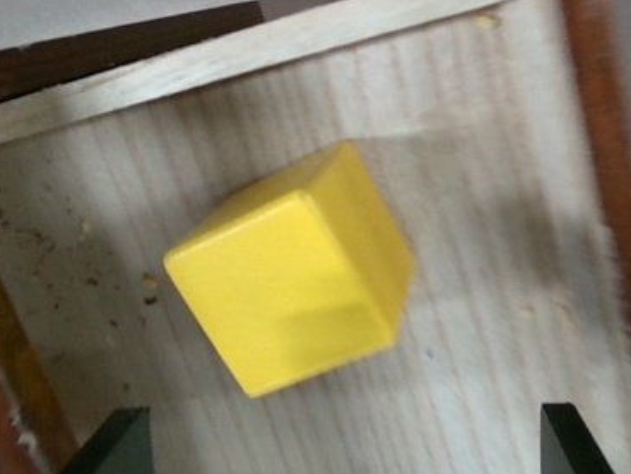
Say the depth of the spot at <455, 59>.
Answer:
16.3 centimetres
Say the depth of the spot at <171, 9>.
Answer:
33.4 centimetres
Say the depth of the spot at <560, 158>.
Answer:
16.3 centimetres
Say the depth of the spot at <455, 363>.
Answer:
19.9 centimetres
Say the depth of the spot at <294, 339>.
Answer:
16.5 centimetres
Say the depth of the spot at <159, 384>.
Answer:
22.1 centimetres
